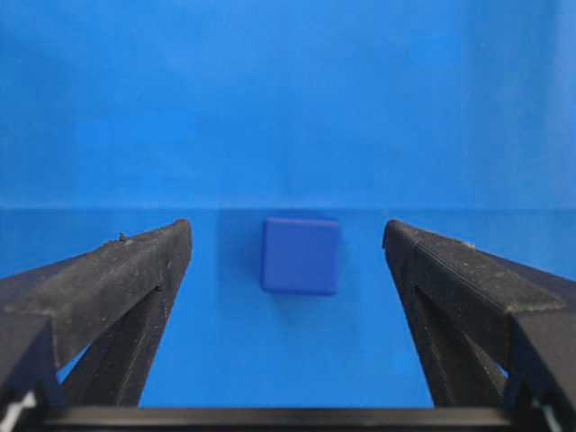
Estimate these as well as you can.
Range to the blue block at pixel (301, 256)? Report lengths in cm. I'd estimate 30.2 centimetres.
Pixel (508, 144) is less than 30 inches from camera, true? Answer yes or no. Yes.
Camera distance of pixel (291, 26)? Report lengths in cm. 34.8 centimetres, roughly.
